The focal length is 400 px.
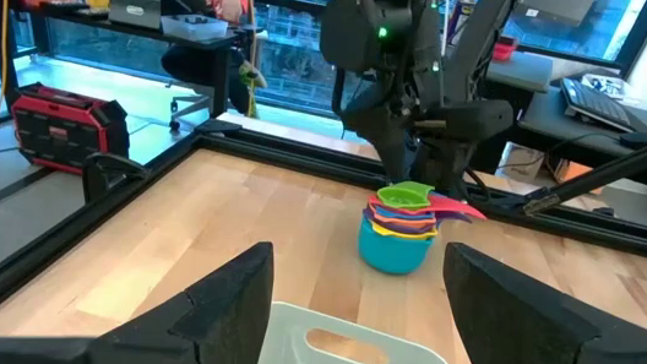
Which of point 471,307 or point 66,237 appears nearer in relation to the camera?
point 471,307

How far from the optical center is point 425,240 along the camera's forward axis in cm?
42.4

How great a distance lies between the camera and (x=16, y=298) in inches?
12.76

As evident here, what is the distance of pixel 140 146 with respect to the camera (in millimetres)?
2346

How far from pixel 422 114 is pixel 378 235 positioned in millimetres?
134

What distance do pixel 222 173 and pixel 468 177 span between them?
416 mm

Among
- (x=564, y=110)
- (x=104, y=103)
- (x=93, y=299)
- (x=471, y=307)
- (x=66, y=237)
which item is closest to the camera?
(x=471, y=307)

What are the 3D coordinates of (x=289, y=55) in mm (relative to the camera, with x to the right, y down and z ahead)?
(-274, -1021, 3219)

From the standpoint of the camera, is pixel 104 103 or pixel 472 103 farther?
pixel 104 103

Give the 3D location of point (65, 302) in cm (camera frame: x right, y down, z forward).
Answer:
(-21.9, 10.2, 33.0)

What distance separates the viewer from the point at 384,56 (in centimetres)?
36.3

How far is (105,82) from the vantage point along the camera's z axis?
3.21 meters

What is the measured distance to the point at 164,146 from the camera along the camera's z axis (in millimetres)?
2387

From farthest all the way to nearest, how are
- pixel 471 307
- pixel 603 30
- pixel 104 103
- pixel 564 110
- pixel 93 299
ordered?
pixel 603 30, pixel 104 103, pixel 564 110, pixel 93 299, pixel 471 307

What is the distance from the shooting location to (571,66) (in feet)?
9.98

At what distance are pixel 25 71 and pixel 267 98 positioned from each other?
1.91 m

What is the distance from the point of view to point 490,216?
59.1 cm

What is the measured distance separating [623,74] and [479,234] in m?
3.18

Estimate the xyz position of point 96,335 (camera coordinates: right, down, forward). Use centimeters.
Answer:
(-18.1, 12.2, 31.0)

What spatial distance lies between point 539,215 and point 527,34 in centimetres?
295.5

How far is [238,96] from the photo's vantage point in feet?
7.69

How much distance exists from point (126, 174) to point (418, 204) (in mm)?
350

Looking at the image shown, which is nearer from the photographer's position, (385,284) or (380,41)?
(380,41)
